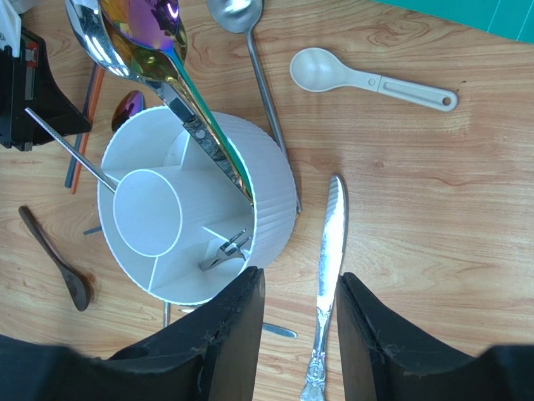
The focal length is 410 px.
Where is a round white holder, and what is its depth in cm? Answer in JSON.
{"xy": [177, 210], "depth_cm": 29.5}
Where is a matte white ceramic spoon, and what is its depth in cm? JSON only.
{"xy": [321, 73], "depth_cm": 32.9}
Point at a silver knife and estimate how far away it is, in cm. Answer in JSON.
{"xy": [335, 227], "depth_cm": 35.6}
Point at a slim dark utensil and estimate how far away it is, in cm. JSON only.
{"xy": [79, 287], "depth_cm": 48.4}
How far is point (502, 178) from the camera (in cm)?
29.9
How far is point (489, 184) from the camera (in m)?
0.30
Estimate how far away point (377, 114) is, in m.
0.33
